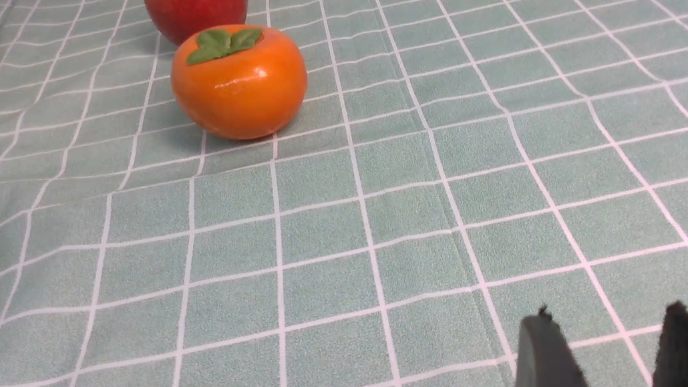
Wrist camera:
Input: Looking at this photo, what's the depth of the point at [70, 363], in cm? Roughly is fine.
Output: 29 cm
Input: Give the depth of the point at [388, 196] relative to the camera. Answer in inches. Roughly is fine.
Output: 13 in
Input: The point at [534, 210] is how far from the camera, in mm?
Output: 304 mm
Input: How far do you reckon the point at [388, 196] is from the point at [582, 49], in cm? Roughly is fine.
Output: 19 cm
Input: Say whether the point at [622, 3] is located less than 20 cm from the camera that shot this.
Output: No
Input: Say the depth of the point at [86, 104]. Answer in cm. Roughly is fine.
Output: 49 cm
